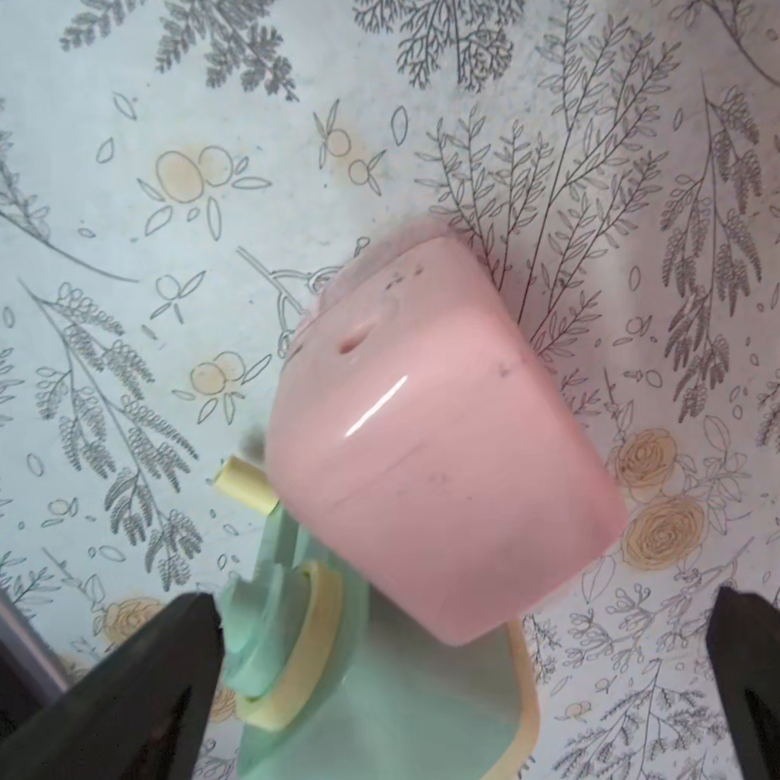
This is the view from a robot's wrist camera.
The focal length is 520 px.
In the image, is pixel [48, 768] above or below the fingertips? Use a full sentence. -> In the image, pixel [48, 768] is below the fingertips.
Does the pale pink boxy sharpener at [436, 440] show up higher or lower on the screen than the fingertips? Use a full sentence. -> The pale pink boxy sharpener at [436, 440] is higher in the photo.
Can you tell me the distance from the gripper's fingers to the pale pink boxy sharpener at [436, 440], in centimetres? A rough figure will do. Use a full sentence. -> Measured from the fingertips, the pale pink boxy sharpener at [436, 440] is 3 centimeters away.
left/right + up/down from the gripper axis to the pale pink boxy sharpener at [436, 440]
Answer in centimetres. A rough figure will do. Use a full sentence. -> In the end effector's frame, pointing the fingers straight at the pale pink boxy sharpener at [436, 440] calls for a shift of 1 centimeter left and 3 centimeters up.
